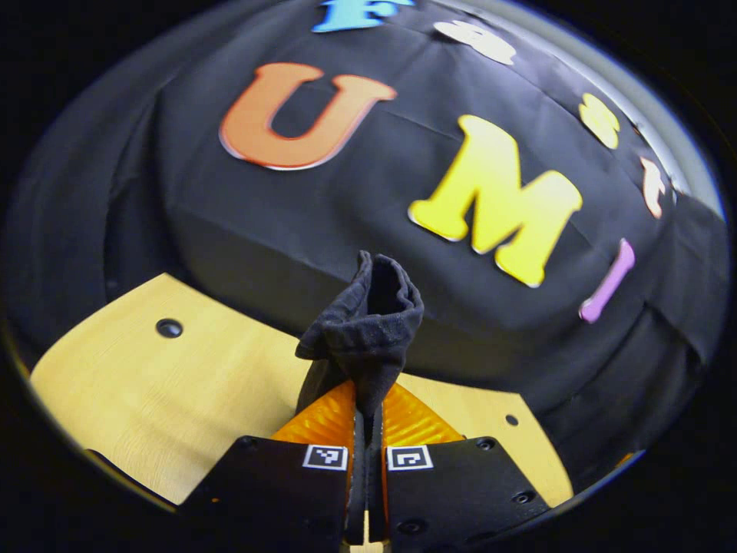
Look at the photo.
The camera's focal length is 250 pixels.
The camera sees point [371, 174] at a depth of 16.1 inches.
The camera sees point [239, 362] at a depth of 14.4 inches.
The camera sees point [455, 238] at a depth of 17.7 inches.
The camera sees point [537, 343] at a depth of 21.6 inches.
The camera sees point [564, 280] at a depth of 18.9 inches.
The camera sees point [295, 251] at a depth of 17.6 inches.
